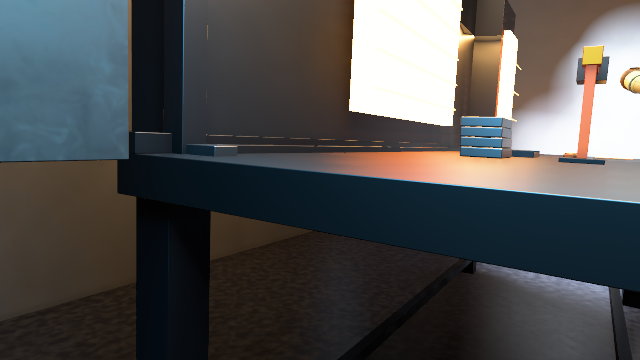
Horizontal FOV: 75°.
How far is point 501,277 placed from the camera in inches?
112.91

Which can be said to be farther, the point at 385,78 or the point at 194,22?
the point at 385,78

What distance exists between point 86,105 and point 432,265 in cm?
287.3

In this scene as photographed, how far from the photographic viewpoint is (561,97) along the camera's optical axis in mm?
3780

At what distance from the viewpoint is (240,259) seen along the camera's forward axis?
3.021 m

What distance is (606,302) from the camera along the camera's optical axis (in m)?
2.483

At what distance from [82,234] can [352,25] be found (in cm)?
176.5

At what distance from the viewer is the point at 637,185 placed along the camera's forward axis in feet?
1.763

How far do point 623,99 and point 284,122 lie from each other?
11.855ft

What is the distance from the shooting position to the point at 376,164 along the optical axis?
752 mm

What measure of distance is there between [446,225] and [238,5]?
2.532 feet

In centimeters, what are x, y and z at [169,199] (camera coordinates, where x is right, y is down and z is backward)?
(-25.8, 3.3, -71.4)

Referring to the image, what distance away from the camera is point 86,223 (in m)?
2.204

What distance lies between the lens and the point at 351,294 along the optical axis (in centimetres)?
243.4

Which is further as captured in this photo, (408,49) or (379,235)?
(408,49)

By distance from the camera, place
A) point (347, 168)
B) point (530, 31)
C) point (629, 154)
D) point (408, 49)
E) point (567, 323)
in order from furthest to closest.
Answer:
point (530, 31) > point (629, 154) > point (567, 323) > point (408, 49) > point (347, 168)

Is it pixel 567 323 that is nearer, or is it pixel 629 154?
pixel 567 323

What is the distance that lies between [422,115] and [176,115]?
1334 millimetres

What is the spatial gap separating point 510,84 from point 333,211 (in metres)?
2.750

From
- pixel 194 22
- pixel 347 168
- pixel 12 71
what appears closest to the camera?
pixel 12 71

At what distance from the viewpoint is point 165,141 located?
81.1 cm

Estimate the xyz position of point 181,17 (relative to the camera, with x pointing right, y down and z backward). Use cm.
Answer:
(-26.2, -30.8, -78.8)

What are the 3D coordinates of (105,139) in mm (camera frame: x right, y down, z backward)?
(-293, -55, -569)
